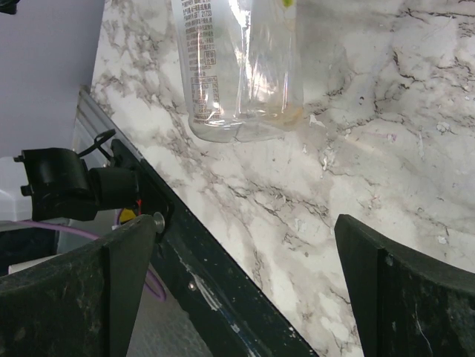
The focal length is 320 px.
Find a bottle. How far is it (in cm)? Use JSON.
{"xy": [236, 39], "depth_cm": 14.8}
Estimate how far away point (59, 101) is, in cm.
63.1
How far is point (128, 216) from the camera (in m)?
0.515
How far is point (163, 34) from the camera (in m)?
0.426
